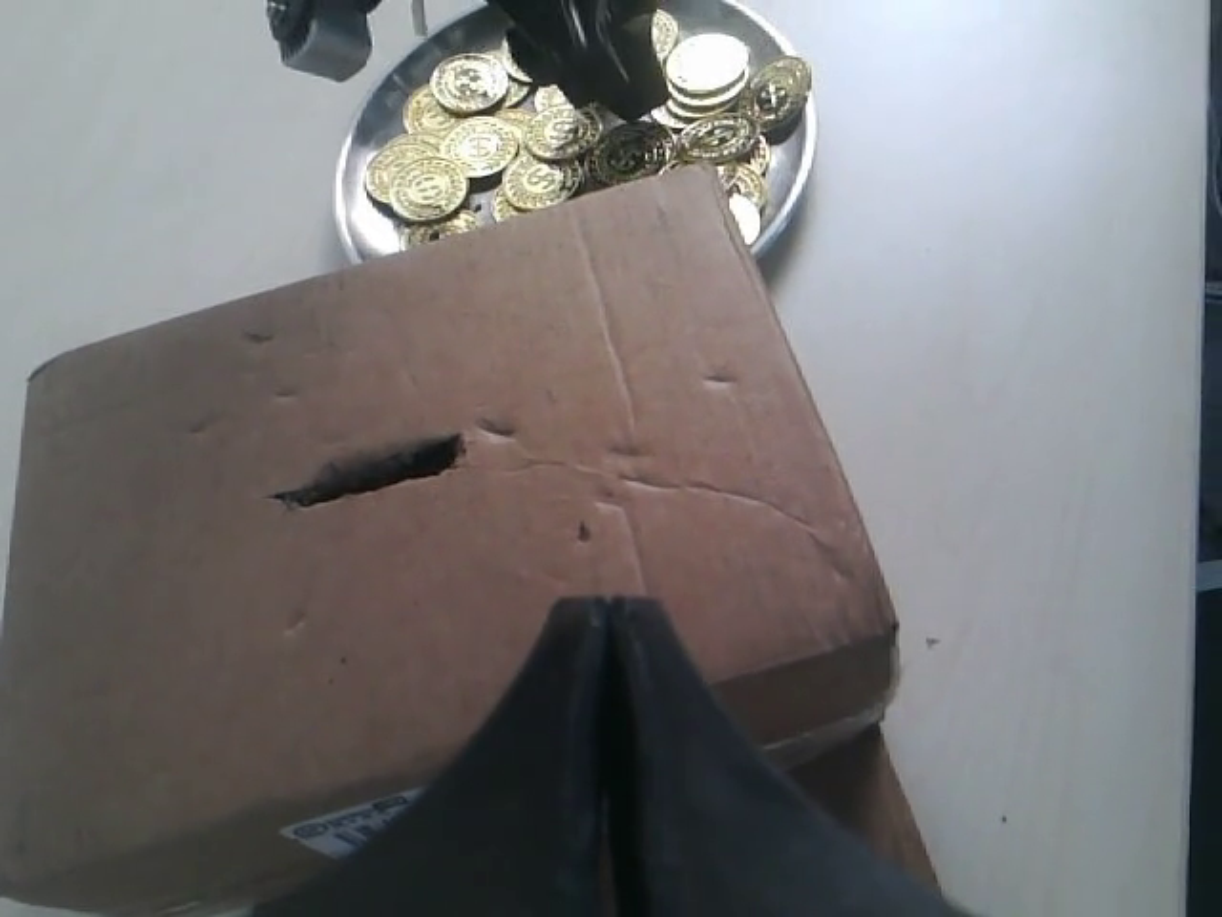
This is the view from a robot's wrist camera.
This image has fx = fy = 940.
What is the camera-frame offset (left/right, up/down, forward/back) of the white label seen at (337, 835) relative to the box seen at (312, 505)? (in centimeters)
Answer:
Right 1.1 cm, down 6.9 cm and back 1.8 cm.
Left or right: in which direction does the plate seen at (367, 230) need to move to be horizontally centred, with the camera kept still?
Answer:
Right.
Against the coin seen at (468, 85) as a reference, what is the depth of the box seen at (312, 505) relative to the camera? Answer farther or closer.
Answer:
Closer.
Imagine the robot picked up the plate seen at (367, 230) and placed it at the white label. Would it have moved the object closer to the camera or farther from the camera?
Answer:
Closer.
